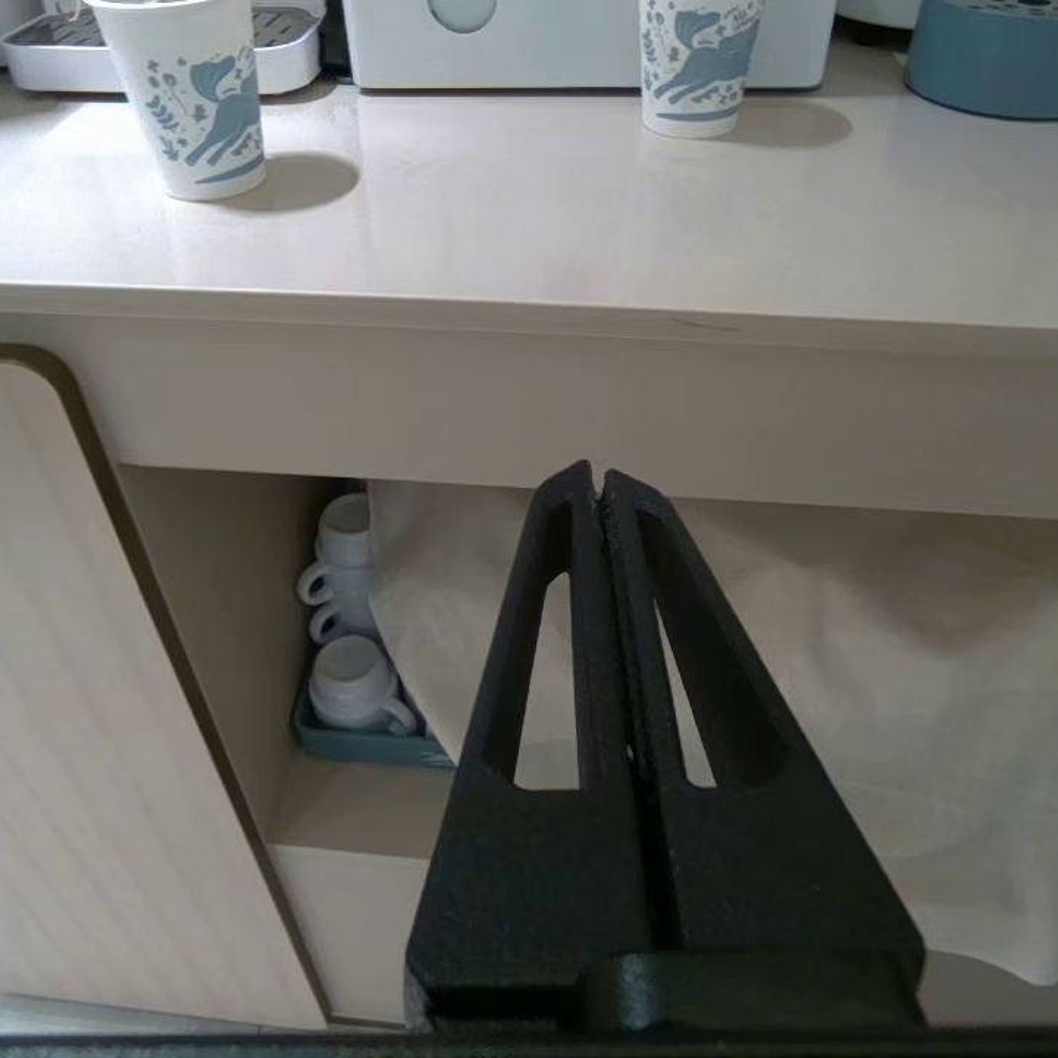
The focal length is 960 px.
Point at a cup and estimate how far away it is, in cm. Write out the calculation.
Location: (178, 41)
Edge pixels: (128, 102), (257, 90)
Apparent span = √((257 − 128)² + (102 − 90)²) = 130 px
Actual span ≈ 5.9 cm
Distance = focal length × actual span ÷ apparent span = 960 × 5.9 ÷ 130 = 43.6 cm
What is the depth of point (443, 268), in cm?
42.1
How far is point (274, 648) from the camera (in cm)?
74.6
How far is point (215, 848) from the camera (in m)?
0.737
